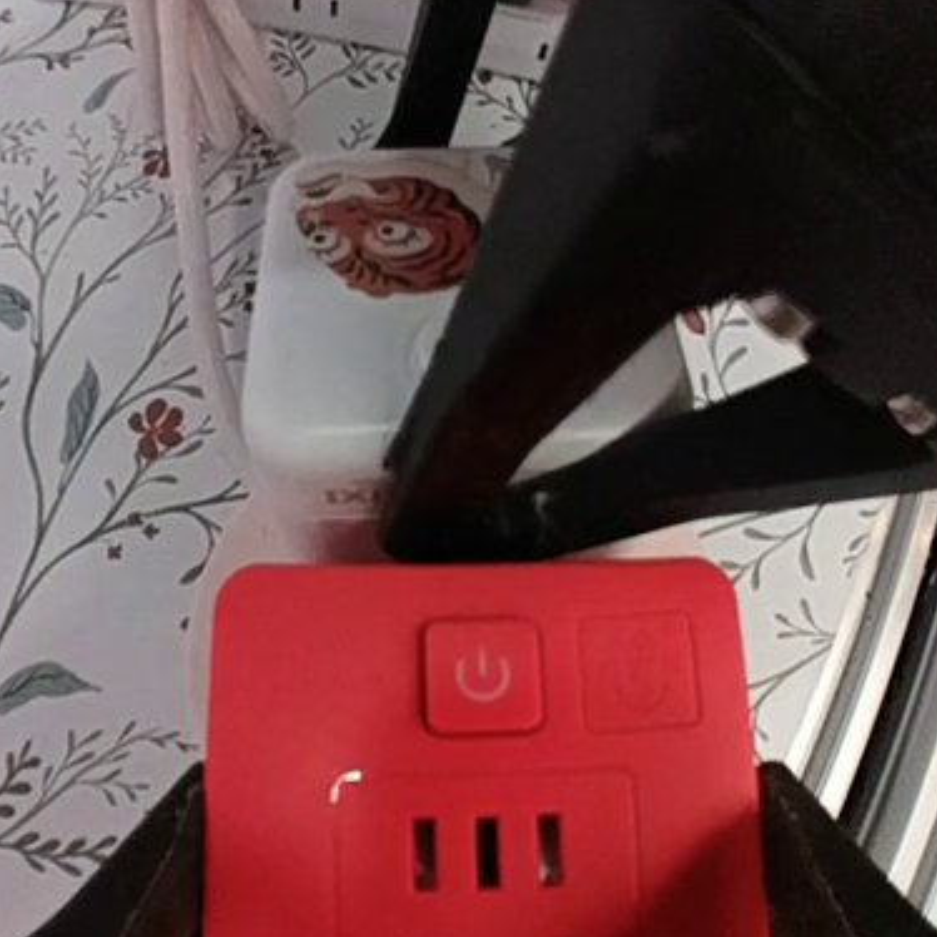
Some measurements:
1. teleop check: sideways distance from claw to the red adapter? [cm]
0.1 to the left
